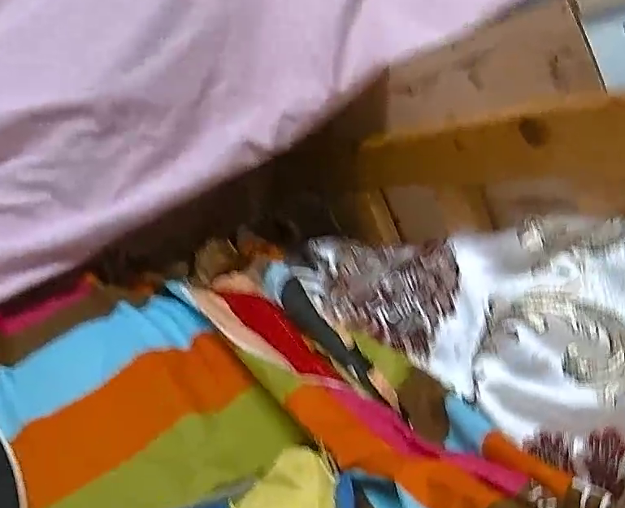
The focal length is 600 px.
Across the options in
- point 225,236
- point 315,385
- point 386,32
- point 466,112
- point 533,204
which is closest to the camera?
point 315,385

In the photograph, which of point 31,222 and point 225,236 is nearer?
point 31,222

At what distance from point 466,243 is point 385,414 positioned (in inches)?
5.48

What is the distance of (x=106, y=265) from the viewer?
0.67 meters

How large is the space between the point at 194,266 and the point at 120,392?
0.638 feet

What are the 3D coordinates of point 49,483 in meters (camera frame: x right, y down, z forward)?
(-0.225, 0.193, 0.460)

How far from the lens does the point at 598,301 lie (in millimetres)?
332

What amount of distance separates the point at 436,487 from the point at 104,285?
0.46 m

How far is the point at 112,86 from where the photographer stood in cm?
60.8

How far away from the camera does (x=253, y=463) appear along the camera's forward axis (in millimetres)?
429

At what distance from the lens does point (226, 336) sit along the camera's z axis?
1.645 ft

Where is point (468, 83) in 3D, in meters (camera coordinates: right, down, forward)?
(0.140, -0.154, 0.514)

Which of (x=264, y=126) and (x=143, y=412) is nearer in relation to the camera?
(x=143, y=412)

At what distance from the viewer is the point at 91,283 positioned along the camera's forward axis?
25.36 inches

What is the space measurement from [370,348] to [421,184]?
0.22 m

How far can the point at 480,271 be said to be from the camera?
402mm

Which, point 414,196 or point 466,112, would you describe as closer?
point 466,112

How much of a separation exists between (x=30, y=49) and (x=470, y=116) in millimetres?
471

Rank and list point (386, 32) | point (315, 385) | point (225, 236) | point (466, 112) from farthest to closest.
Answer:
point (225, 236) → point (386, 32) → point (466, 112) → point (315, 385)

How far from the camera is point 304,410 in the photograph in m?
0.40

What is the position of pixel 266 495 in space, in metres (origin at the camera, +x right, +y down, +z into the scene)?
(-0.027, 0.153, 0.366)

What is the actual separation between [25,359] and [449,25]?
0.56m

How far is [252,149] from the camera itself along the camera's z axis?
0.65 m
